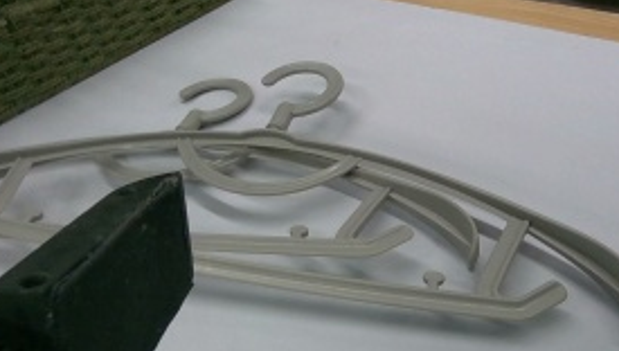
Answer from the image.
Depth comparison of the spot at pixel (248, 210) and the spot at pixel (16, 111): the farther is the spot at pixel (16, 111).
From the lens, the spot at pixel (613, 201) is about 256mm away.
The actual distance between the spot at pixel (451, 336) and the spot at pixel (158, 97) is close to 312mm.
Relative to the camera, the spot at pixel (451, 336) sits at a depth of 221mm.
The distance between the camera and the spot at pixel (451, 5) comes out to 492mm.
